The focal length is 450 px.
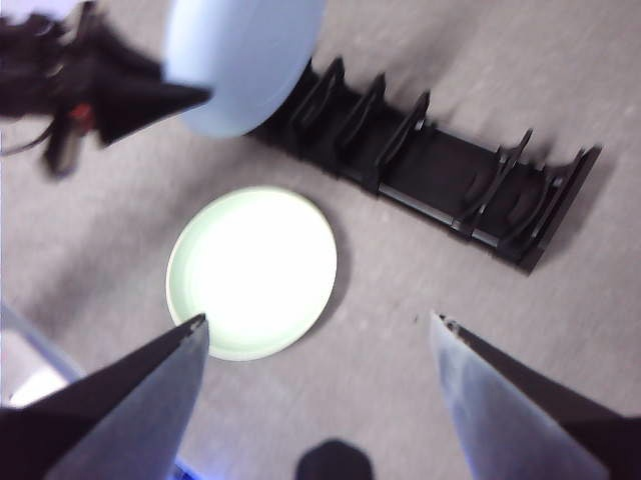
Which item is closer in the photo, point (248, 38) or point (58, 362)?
point (248, 38)

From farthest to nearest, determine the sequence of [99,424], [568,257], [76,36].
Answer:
1. [568,257]
2. [76,36]
3. [99,424]

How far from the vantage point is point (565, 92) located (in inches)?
20.90

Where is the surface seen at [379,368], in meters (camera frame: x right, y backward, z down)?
(0.052, -0.462, 0.133)

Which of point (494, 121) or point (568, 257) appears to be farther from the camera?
point (494, 121)

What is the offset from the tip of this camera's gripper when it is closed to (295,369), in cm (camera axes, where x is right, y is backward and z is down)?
(-3.4, -34.5, 11.3)

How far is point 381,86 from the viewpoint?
51.2 cm

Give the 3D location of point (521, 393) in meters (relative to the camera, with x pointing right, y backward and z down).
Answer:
(0.037, -0.088, 0.030)

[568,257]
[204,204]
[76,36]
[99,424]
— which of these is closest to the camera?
[99,424]

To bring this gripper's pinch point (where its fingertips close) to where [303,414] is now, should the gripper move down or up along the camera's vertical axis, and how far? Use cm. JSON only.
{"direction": "down", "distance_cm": 15.3}

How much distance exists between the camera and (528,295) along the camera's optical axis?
457mm

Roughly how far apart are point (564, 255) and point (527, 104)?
0.190 m

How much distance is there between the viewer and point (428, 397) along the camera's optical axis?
44.2cm

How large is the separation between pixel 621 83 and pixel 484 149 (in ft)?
0.592

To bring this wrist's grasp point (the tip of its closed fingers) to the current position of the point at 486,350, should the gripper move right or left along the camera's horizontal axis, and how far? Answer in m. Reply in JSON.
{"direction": "right", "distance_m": 0.038}

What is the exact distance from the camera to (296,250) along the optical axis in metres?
0.529

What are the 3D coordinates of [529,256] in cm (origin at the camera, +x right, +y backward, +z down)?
(18.9, -42.7, 1.7)

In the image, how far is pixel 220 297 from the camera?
52.6 centimetres

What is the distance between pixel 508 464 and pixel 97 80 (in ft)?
1.226

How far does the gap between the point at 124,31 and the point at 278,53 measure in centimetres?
46.4

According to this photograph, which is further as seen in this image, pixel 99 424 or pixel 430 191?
pixel 430 191

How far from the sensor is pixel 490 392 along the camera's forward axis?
0.100 meters

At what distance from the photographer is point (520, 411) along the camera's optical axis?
88 millimetres

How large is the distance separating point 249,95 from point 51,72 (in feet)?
0.509

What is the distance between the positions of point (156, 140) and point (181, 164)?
0.200 feet

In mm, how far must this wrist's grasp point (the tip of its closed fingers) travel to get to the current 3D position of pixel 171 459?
53

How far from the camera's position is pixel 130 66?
376 millimetres
